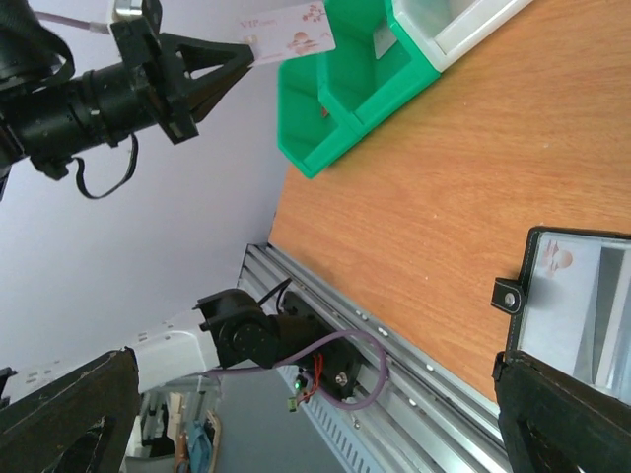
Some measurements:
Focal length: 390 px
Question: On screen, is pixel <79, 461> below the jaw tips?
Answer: yes

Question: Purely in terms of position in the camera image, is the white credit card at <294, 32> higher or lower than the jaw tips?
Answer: higher

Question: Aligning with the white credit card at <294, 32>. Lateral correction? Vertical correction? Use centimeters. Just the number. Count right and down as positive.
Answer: -2.0, -8.5

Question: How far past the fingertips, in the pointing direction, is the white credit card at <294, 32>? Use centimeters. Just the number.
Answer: 32.6

